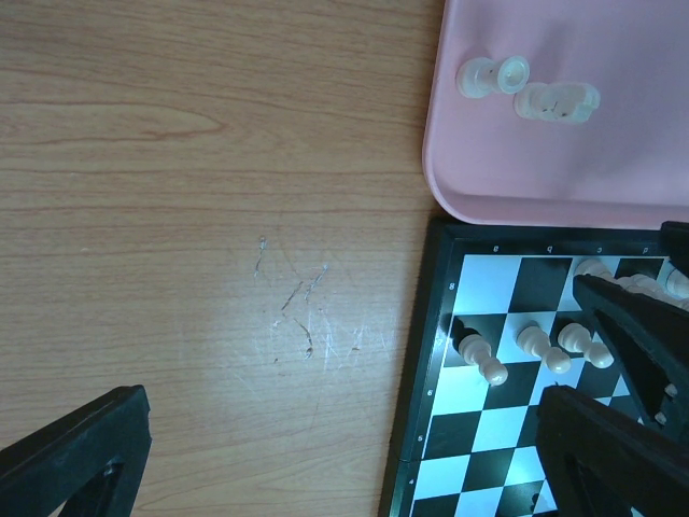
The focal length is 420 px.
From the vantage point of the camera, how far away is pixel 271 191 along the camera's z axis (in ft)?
0.607

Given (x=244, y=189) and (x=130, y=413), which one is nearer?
(x=130, y=413)

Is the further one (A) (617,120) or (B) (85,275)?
(A) (617,120)

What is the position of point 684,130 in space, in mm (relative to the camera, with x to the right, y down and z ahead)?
(184, -70, 223)

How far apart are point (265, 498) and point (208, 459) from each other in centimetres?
4.7

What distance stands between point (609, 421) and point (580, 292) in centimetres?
13.3

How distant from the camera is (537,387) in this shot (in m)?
0.247

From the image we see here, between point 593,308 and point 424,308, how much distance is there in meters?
0.075

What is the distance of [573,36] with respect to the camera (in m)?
0.190

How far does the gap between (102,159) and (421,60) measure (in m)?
0.138

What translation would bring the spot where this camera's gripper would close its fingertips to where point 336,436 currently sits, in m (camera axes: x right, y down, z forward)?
(-0.003, 0.068, 0.149)

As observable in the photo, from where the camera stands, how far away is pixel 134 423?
0.088m

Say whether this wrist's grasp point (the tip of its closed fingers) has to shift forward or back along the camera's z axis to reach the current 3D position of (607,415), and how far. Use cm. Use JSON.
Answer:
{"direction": "back", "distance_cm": 1.9}

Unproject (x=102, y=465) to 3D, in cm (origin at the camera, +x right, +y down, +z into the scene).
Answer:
(-4.4, 3.8, 7.7)

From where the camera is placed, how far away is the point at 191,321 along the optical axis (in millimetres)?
198

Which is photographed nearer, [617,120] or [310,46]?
[310,46]

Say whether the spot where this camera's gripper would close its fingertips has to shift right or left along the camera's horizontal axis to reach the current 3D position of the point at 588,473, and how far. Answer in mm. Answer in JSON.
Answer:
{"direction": "right", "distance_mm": 47}

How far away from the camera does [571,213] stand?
0.216 meters

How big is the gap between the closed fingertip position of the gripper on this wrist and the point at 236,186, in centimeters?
11.7

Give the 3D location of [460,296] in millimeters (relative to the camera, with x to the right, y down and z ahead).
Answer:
(60, 18, 210)

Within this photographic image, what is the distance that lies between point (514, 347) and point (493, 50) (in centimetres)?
15.1

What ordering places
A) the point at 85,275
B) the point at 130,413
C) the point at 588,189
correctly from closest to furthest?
the point at 130,413
the point at 85,275
the point at 588,189

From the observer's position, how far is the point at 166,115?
0.165 m

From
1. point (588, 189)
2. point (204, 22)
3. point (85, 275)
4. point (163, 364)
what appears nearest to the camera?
point (204, 22)

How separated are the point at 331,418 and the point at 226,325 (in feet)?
0.277

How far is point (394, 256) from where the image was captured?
21.1cm

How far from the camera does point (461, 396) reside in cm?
23.5
